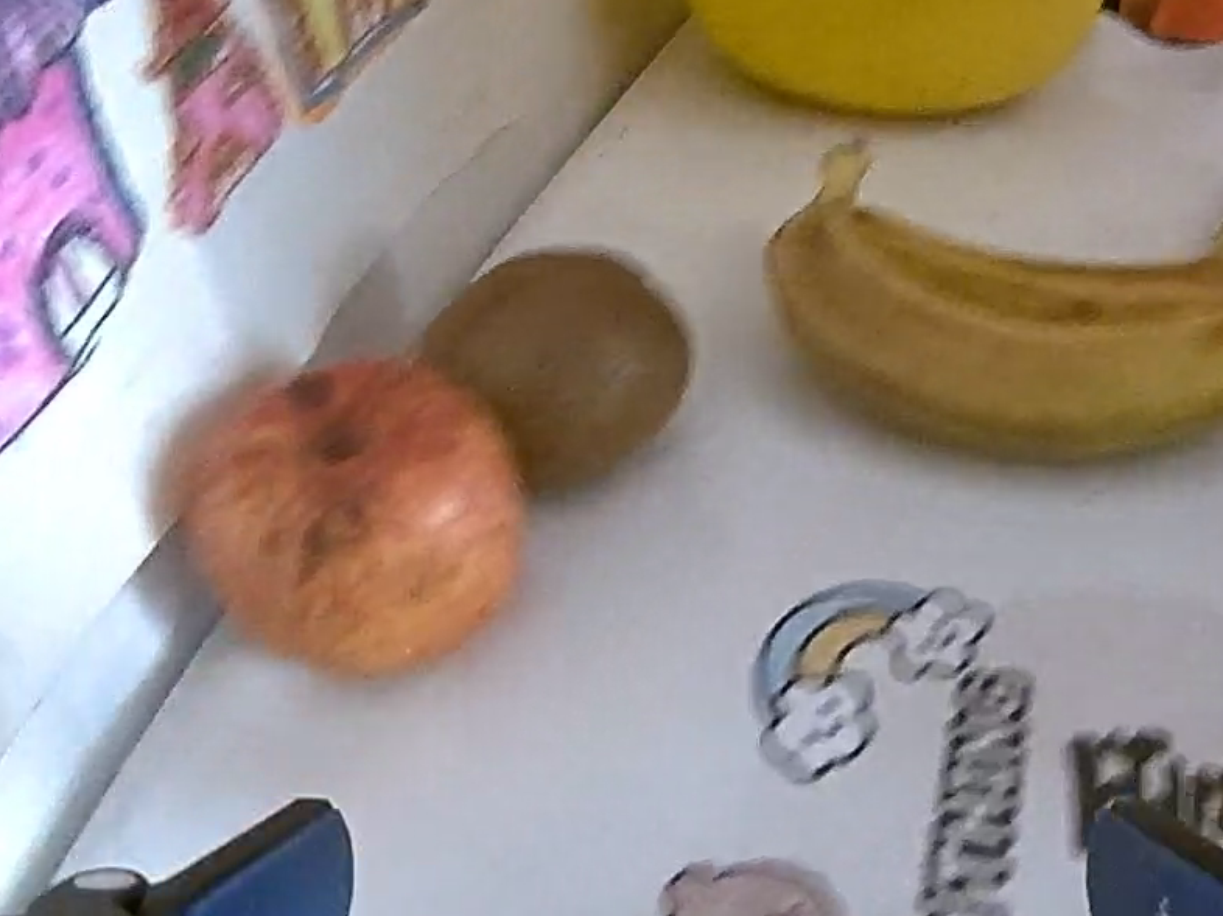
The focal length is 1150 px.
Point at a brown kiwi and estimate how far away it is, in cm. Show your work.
Location: (570, 347)
Opposite edges: (495, 266), (638, 446)
Apparent size = sqrt((638 - 495)^2 + (446 - 266)^2) = 230 px
True size: about 5.4 cm
Depth = focal length * true size / apparent size = 1150 * 5.4 / 230 = 27.0 cm
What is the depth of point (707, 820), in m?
0.212
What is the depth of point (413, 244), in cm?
32.0
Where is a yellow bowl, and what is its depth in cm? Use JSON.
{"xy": [830, 10], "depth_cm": 37.1}
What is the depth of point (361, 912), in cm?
19.7
